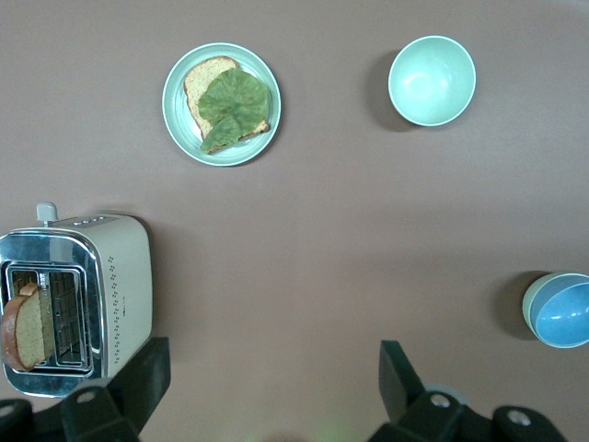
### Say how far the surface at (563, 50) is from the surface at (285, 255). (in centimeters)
Roughly 58.3 centimeters

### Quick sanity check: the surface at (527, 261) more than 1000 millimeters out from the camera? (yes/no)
No

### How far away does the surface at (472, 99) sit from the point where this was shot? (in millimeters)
Roughly 604 millimeters

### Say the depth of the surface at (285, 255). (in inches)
Roughly 25.8 inches

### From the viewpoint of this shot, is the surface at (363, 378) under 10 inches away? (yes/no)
No

